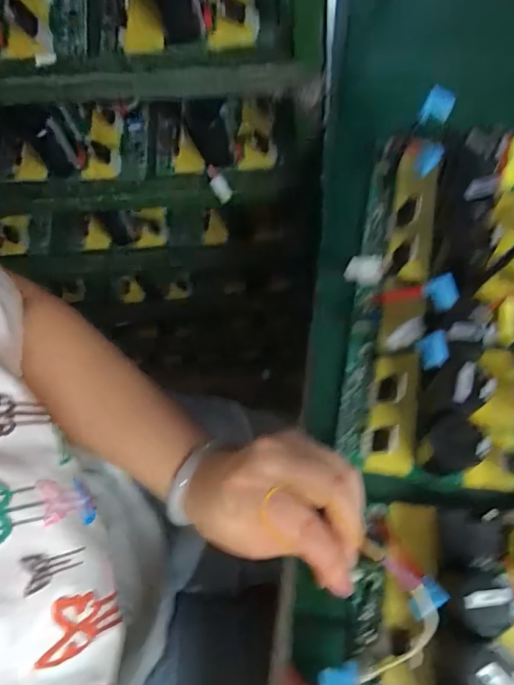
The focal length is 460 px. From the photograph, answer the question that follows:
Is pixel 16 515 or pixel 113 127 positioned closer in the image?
pixel 16 515

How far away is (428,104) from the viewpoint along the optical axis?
11.68 inches

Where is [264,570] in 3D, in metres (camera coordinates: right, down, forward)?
(0.010, 0.247, 0.469)

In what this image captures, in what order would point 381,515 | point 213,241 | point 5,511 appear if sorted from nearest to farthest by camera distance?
point 5,511
point 381,515
point 213,241

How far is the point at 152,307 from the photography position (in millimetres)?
725

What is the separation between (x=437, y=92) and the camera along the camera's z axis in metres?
0.293

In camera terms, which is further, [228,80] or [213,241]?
[213,241]

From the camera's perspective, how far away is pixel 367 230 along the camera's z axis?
13.20 inches

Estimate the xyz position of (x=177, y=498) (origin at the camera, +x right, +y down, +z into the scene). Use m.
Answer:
(-0.050, 0.104, 0.301)

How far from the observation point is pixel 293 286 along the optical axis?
0.685 m

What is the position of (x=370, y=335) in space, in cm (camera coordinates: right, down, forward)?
(7.5, -0.2, 29.4)

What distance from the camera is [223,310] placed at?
2.431 ft

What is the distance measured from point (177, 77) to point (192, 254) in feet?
0.857

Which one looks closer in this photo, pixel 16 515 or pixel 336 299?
pixel 16 515

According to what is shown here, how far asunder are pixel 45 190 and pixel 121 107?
109 millimetres

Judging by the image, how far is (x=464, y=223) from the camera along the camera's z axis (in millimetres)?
271

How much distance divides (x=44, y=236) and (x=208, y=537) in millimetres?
462

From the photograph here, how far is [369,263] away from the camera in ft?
0.950

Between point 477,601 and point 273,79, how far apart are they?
0.358 meters

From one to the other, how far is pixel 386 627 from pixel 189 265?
493 millimetres

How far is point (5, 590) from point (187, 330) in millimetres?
576

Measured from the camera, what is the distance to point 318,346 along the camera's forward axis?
328 millimetres

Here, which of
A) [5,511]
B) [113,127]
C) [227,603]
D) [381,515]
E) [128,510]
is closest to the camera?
[5,511]
